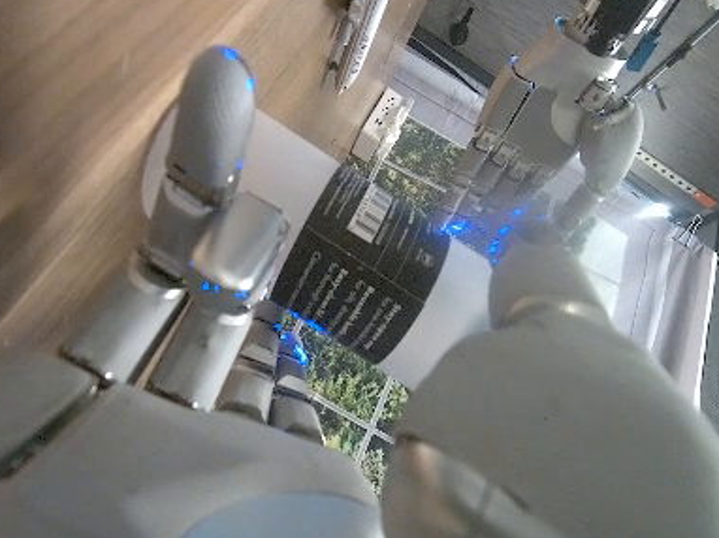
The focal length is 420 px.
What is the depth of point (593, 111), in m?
0.35
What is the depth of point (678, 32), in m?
1.54
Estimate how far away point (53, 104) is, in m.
0.10
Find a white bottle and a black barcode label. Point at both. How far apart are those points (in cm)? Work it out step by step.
White bottle: at (381, 279), depth ≈ 15.4 cm
Black barcode label: at (375, 202), depth ≈ 16.1 cm
Gap across the image ≈ 2.8 cm
Depth gap = 16.1 − 15.4 = 0.7 cm
Distance = √(gap across the image² + depth gap²) = √(2.8² + 0.7²) = 2.9 cm
